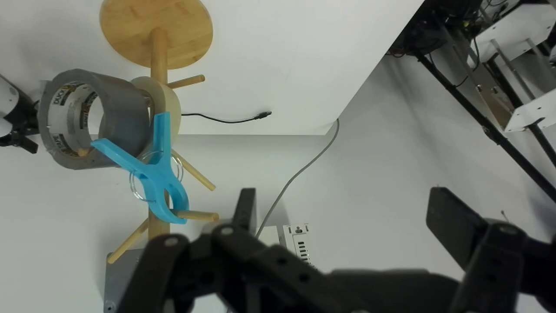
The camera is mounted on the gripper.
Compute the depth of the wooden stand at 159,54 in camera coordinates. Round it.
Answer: 46 cm
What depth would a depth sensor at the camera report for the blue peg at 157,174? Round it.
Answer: 32 cm
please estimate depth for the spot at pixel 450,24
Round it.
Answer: 111 cm
